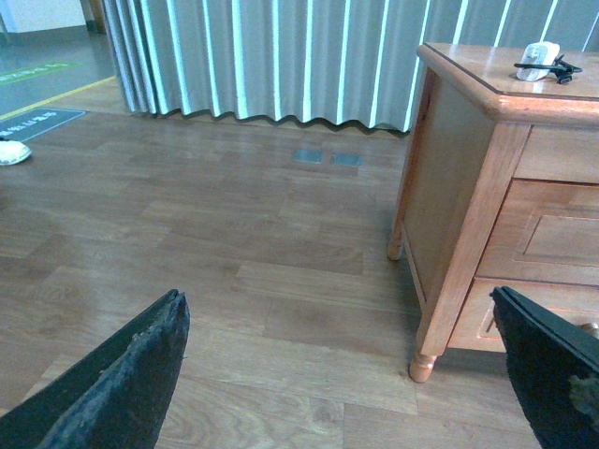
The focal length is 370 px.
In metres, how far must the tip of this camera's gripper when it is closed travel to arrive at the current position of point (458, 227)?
0.440

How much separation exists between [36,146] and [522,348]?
1.991 metres

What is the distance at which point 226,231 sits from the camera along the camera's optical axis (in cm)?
109.9

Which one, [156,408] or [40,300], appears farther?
[40,300]

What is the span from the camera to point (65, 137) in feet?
5.698

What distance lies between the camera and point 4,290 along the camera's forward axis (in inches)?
33.96

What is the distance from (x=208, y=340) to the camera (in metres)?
0.760

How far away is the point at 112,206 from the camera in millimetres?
1204

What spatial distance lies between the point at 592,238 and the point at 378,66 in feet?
4.829

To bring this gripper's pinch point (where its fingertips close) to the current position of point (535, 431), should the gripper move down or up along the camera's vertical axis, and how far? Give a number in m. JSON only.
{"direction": "down", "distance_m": 0.024}

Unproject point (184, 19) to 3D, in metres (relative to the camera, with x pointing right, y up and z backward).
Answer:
(-0.513, 0.944, -1.656)

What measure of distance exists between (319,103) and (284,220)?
94.0cm

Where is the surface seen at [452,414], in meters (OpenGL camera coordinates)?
(0.262, -0.317, -0.634)

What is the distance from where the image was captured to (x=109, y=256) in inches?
38.70

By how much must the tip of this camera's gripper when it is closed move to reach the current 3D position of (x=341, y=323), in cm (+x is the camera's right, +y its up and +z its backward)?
(8.1, -18.0, -70.8)

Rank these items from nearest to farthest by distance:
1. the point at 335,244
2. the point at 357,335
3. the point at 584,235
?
the point at 584,235
the point at 357,335
the point at 335,244

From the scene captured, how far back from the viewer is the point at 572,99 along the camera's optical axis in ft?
1.239

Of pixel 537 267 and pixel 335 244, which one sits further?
pixel 335 244

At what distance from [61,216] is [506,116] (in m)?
1.212

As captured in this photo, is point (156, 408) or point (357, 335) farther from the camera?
point (357, 335)

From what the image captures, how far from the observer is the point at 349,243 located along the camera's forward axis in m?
1.068

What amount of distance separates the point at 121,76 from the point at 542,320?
7.122 feet

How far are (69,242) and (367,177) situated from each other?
3.360 ft

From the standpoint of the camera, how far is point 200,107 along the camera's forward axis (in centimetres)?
191.6

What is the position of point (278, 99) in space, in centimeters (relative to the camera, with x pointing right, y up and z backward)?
(-10.4, 64.8, -185.1)

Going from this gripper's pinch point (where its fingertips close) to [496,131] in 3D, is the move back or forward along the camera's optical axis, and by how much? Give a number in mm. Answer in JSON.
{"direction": "forward", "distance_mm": 305}

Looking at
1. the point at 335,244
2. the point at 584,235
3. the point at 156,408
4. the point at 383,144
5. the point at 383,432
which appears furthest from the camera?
the point at 383,144
